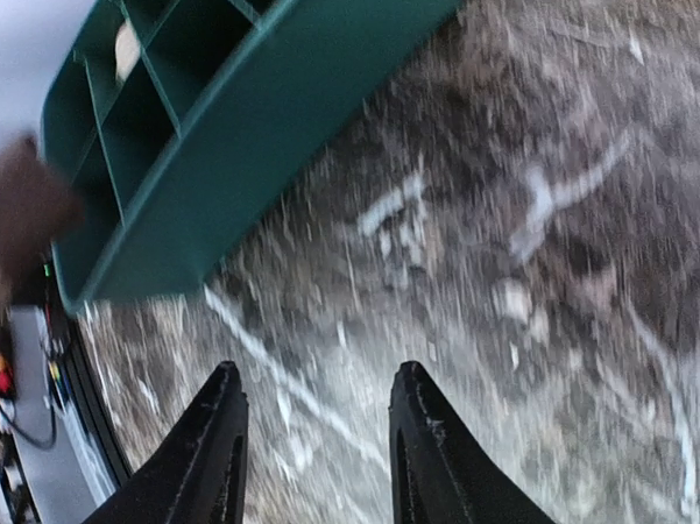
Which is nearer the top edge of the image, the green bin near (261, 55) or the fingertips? the green bin near (261, 55)
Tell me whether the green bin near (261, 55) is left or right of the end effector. left
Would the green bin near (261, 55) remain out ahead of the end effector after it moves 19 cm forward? no
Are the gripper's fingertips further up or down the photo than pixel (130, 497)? up
